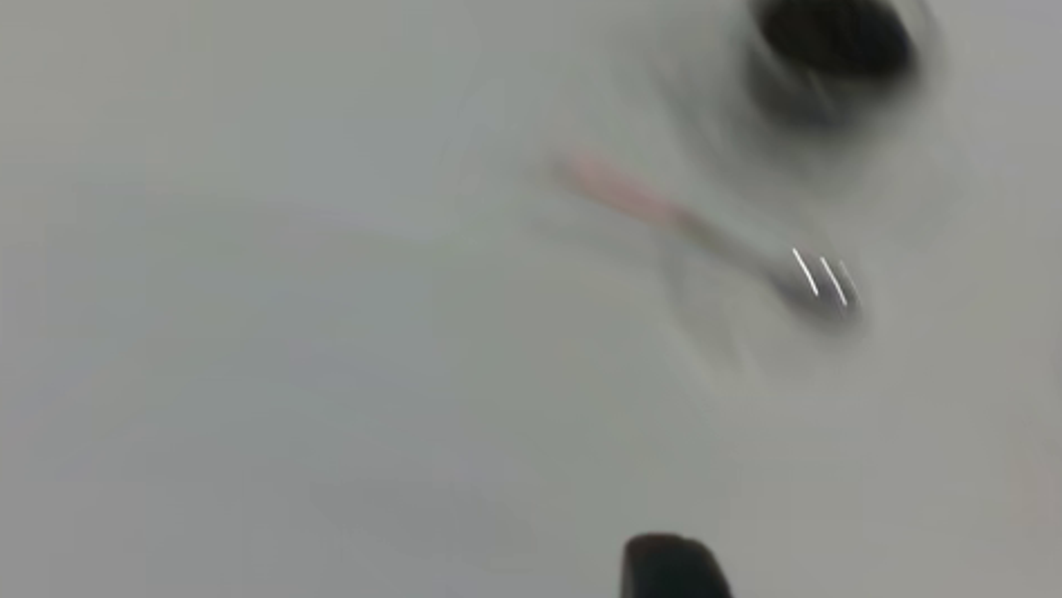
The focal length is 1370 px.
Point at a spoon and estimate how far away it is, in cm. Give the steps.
Position in the image: (814, 285)
Opposite edges: (565, 174), (858, 304)
Apparent span = √((858 - 565)² + (304 - 174)²) = 321 px
Real span ≈ 14.1 cm
Depth = focal length · real span / apparent span = 1370 · 14.1 / 321 = 60.2 cm
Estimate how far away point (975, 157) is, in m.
0.657
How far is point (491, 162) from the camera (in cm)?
62.3
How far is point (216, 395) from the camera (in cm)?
54.8
